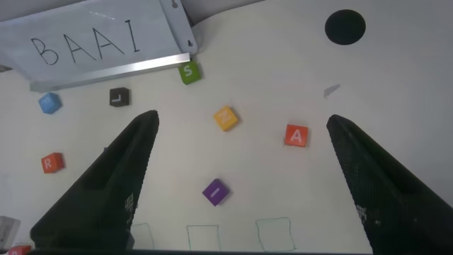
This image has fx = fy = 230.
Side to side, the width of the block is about 3 centimeters.
